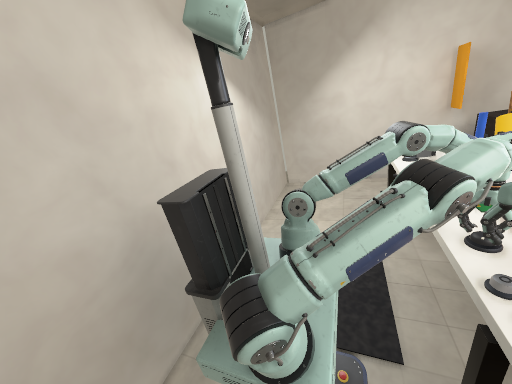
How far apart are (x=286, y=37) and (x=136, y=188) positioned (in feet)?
10.41

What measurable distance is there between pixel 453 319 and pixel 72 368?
209.4 centimetres

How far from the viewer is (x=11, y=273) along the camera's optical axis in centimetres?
75.7

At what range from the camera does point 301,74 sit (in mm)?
3226

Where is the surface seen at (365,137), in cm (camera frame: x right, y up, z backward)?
(172.3, 85.7, -327.1)

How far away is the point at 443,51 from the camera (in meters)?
2.57

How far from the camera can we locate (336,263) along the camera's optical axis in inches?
13.55

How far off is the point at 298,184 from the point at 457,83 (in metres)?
2.47

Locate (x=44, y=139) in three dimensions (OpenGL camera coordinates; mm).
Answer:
(-868, 215, -853)

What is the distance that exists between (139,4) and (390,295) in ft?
8.50

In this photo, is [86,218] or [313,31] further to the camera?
[313,31]

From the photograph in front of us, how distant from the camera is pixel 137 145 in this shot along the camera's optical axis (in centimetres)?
122.9

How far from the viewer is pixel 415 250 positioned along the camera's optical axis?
1.89 metres

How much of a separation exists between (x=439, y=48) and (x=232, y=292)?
12.274 feet

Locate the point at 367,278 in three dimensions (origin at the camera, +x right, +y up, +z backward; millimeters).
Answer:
(914, -709, -1704)

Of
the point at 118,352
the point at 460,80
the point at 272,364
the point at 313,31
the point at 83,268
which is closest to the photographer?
the point at 272,364

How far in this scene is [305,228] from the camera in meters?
0.71

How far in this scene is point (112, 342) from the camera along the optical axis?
3.483ft

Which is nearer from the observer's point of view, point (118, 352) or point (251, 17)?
point (118, 352)

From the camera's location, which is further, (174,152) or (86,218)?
(174,152)

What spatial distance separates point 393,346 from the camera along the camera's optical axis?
48.72 inches

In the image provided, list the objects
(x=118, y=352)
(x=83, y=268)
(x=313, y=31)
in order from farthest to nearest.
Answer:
1. (x=313, y=31)
2. (x=118, y=352)
3. (x=83, y=268)

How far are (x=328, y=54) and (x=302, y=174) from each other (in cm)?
189.4
